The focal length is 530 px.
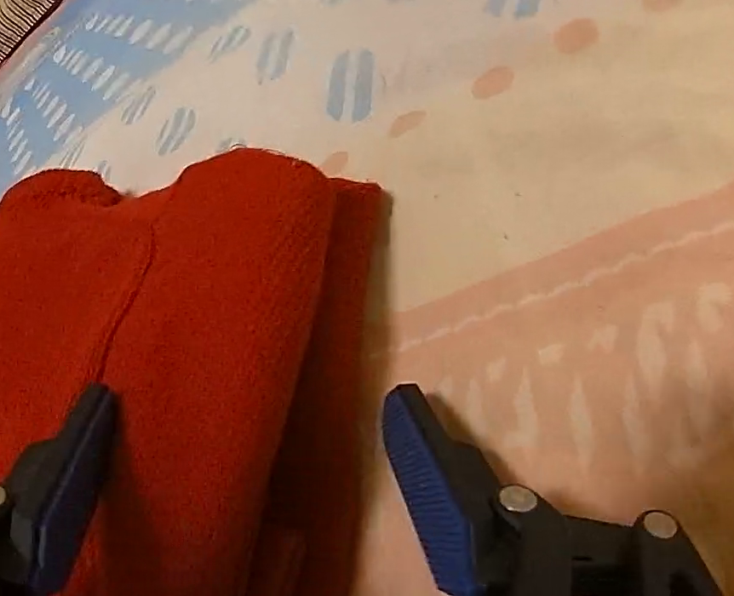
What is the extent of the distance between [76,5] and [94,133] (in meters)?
0.733

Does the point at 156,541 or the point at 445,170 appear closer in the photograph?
the point at 156,541

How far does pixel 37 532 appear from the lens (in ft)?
0.207

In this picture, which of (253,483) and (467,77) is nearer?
(253,483)

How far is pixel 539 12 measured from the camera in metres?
0.154

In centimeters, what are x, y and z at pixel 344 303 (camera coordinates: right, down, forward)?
(-0.6, 0.1, 13.8)

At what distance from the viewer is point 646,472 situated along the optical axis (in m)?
0.089

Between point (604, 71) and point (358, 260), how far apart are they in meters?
0.092

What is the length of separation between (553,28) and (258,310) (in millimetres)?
129

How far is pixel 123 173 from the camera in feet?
0.834

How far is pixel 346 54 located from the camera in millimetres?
196

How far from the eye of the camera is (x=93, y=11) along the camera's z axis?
0.611 meters

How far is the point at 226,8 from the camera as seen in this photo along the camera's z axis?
30.5 centimetres

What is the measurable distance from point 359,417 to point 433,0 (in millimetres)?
160

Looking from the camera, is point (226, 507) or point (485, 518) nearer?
point (485, 518)

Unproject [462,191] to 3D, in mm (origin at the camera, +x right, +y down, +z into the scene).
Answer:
(27, -28, 140)

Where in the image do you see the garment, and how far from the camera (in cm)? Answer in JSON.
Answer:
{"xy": [175, 396], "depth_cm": 11.3}

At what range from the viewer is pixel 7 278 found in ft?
0.579
